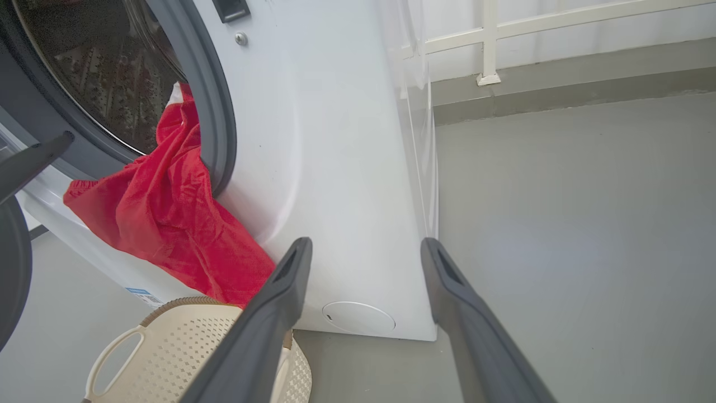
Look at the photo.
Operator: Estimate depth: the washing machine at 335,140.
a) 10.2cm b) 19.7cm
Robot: b
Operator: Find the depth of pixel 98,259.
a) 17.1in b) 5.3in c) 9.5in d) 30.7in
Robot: a
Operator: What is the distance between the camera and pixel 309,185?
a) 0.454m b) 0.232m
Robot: b
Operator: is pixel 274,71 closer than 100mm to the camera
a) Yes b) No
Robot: b
